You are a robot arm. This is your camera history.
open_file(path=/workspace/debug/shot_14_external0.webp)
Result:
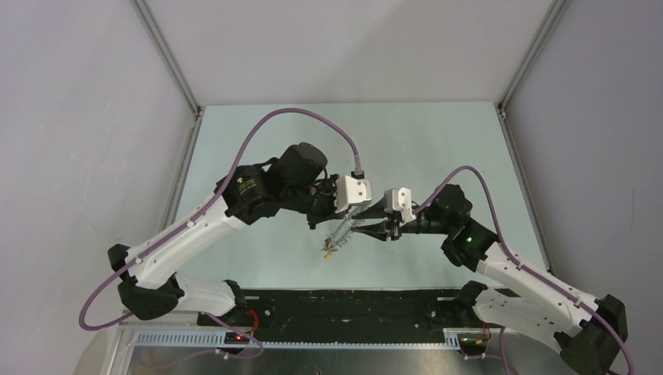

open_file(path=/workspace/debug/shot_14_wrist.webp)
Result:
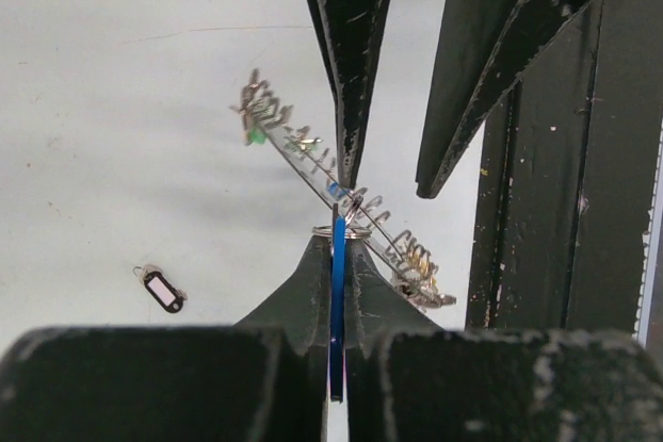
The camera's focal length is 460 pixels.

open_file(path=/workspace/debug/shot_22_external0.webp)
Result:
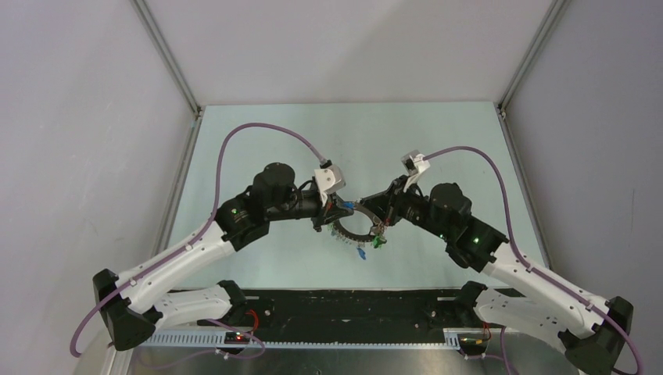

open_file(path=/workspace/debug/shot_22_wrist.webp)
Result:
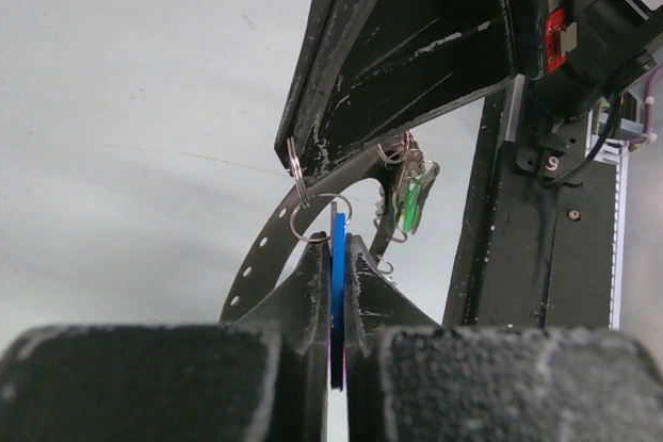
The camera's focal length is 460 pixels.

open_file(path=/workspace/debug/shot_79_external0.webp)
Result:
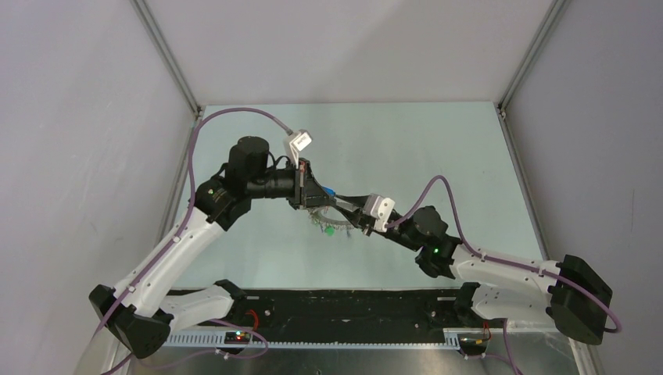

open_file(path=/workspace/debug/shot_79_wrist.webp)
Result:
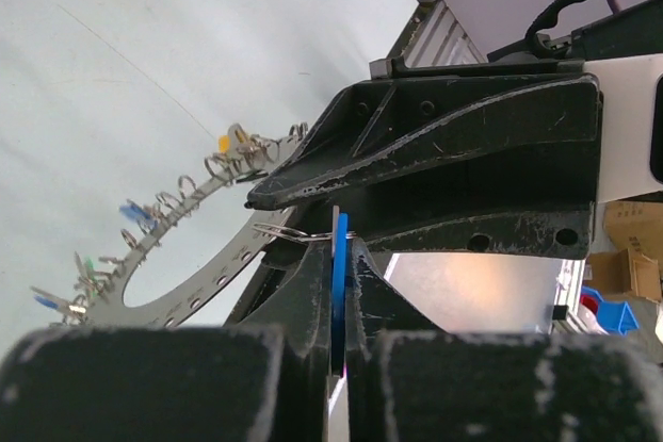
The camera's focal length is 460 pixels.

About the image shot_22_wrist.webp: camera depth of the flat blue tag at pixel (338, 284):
10.2 cm.
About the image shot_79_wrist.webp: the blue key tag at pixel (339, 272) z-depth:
10.8 cm.
